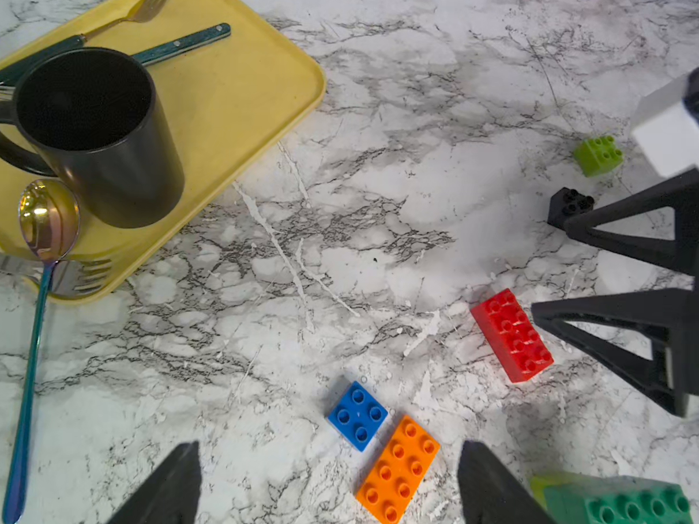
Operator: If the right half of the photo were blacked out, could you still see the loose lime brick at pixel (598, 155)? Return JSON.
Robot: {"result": "no"}
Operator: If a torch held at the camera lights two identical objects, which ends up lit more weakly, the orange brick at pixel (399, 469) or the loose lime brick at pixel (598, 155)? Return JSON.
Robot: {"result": "the loose lime brick"}
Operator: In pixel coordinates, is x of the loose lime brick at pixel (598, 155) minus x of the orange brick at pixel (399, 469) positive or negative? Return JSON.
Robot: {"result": "positive"}
